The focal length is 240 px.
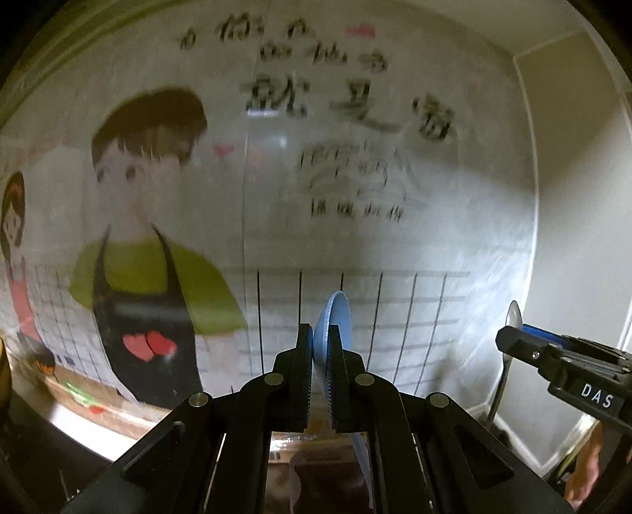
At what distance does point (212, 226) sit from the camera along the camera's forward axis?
0.709ft

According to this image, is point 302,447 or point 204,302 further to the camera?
point 302,447

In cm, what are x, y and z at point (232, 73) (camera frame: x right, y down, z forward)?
(-8.5, -19.1, 18.8)

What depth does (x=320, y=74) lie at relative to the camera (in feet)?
0.648

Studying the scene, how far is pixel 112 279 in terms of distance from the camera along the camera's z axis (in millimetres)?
212

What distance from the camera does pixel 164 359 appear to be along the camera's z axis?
0.236m

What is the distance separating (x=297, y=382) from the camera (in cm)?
7.8

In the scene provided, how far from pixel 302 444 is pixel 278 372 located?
0.955 ft

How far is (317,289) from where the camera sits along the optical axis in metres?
0.238

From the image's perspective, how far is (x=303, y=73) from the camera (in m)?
0.196

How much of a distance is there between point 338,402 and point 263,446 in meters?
0.030

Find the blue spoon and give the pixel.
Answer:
(334,316)

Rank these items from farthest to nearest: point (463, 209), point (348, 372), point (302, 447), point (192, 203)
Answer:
point (302, 447), point (463, 209), point (192, 203), point (348, 372)

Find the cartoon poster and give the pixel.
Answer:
(277,158)

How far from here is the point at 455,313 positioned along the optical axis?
263 millimetres

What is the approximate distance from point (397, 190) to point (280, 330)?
0.611 ft

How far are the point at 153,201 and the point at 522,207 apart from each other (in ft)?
1.514

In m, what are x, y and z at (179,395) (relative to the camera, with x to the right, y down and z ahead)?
(-0.182, 0.180, 0.247)
